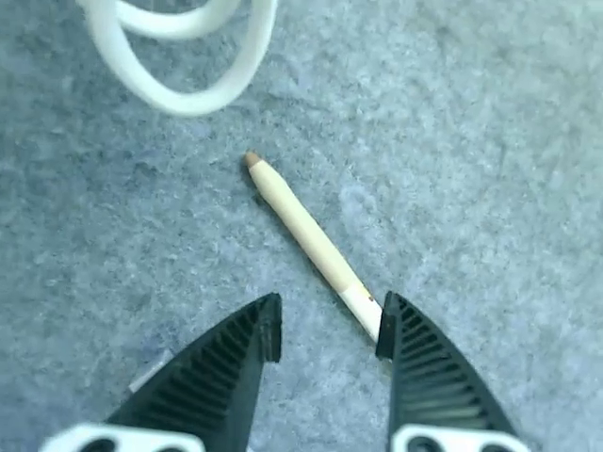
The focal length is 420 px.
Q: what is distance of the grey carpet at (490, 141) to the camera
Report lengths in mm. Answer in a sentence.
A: I'd say 192 millimeters.
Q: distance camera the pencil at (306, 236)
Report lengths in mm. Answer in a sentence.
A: I'd estimate 175 millimeters.
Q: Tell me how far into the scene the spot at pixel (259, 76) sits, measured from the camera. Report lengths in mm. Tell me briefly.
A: 177 millimeters.
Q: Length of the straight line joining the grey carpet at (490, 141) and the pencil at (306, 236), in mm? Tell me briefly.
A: approx 94 millimeters
